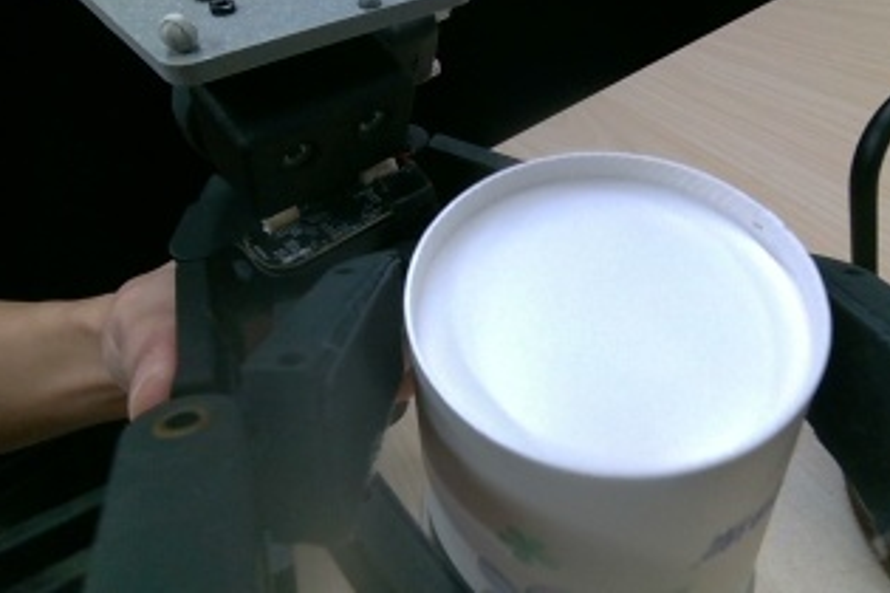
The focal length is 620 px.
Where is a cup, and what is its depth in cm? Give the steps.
Location: (617, 320)
Endpoints: (416, 372), (820, 372)
Span in pixels = 820 − 416 = 404 px
Actual span ≈ 4.3 cm
Distance = focal length × actual span ÷ span in pixels = 620 × 4.3 ÷ 404 = 6.6 cm
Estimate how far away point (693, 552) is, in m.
0.07
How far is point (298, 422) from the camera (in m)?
0.06
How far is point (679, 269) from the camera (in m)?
0.08
